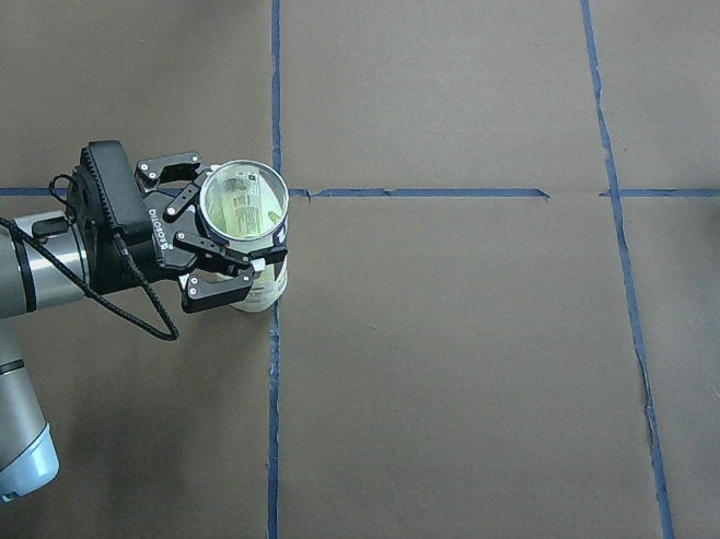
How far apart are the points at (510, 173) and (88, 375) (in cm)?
53.6
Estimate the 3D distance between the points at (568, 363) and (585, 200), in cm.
20.2
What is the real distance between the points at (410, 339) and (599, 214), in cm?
27.4
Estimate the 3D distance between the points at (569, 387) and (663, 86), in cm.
41.3
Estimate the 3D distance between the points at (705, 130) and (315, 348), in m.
0.551
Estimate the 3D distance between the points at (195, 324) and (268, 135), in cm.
25.3
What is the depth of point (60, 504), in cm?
76.8
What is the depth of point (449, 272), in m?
0.861
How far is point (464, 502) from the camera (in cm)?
77.8
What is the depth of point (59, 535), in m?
0.761
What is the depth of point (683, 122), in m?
0.935
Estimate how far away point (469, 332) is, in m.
0.838
